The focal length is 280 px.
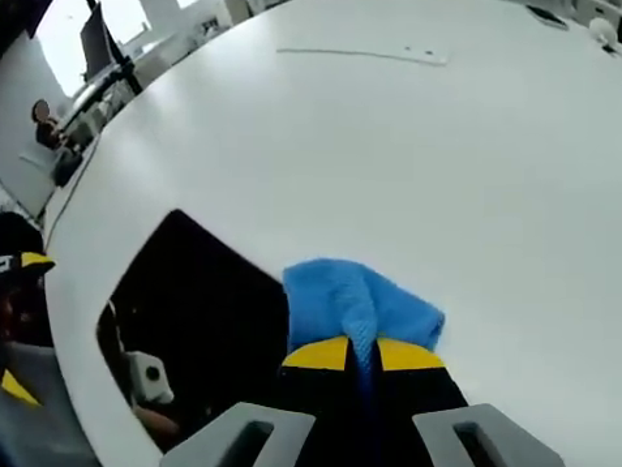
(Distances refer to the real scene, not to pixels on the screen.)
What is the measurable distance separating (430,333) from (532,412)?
0.271 feet

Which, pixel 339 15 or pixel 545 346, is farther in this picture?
pixel 339 15

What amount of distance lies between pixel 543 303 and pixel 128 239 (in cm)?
36.3

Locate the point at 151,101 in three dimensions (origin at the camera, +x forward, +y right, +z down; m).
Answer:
(0.499, -0.375, -0.287)

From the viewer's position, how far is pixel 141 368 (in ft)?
0.543

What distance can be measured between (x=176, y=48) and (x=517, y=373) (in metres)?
5.420

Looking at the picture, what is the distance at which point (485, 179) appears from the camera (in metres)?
0.168

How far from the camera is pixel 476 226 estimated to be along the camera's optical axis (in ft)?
0.505

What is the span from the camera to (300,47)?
1.294 feet

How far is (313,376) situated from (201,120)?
0.360 meters

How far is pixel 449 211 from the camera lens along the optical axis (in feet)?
0.543

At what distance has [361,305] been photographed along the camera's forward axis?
4.71 inches

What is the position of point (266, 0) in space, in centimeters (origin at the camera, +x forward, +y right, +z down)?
(244.8, -67.4, -279.7)

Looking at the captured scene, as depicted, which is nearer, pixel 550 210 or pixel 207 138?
pixel 550 210

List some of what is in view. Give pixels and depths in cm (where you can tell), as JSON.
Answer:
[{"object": "thin cable", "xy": [360, 51]}, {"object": "blue cleaning cloth", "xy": [354, 305], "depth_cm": 12.1}, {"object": "mirror", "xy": [197, 315]}]

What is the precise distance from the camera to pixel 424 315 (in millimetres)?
114

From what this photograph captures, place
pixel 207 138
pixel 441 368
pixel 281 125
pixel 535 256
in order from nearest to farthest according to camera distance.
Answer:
1. pixel 441 368
2. pixel 535 256
3. pixel 281 125
4. pixel 207 138

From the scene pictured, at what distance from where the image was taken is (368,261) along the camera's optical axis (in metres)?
0.166
